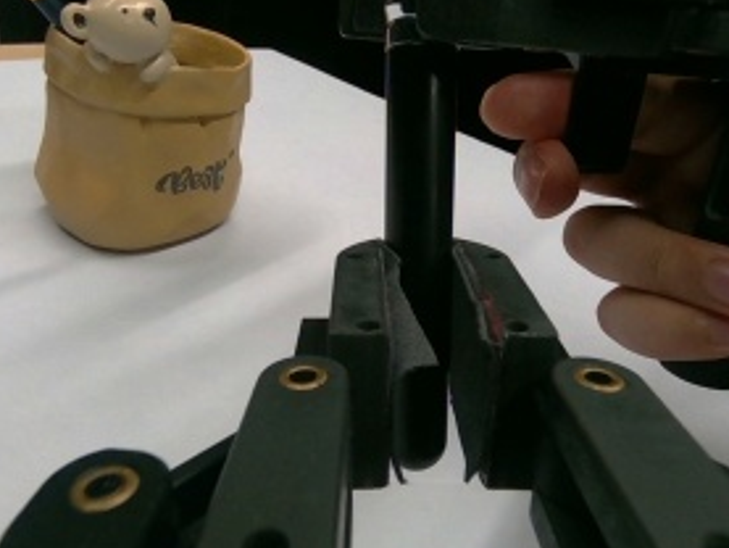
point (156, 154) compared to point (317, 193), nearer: Point (156, 154)
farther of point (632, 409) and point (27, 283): Point (27, 283)
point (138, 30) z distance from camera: 18.4 cm
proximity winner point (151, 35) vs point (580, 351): Point (151, 35)
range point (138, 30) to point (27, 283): 10.0 cm
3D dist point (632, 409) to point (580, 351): 21.1 cm
